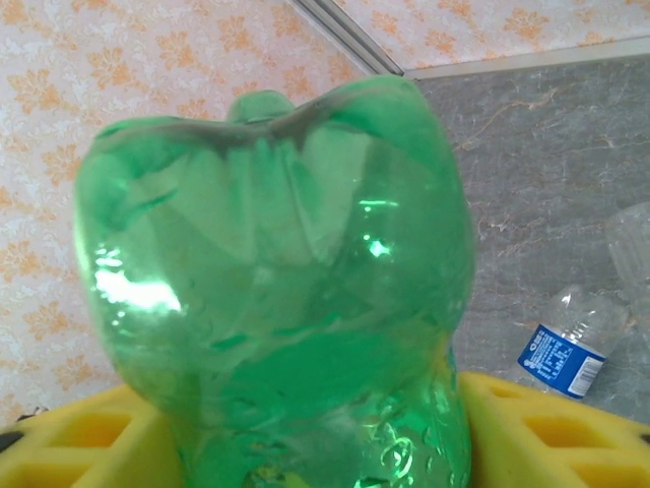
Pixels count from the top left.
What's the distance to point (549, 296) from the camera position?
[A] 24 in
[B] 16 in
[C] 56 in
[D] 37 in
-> [B]
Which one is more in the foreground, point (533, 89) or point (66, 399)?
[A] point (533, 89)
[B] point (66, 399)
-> [A]
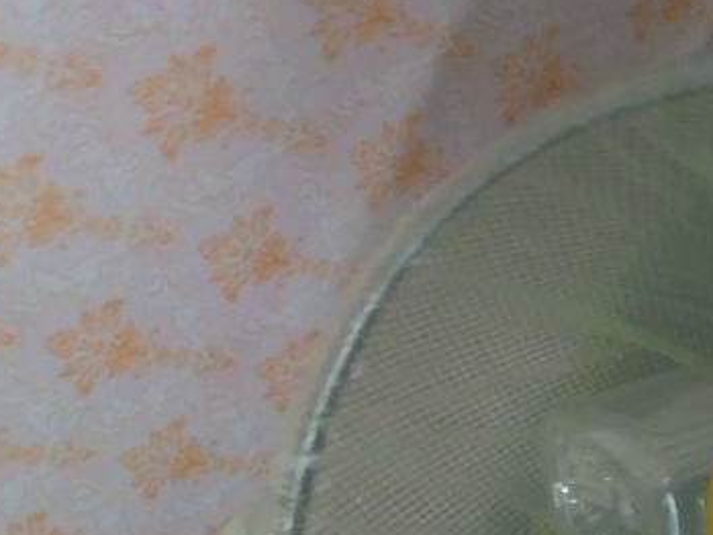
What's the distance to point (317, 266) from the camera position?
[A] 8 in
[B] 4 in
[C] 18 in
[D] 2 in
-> [C]
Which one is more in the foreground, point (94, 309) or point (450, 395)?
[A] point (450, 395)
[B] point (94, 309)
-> [A]
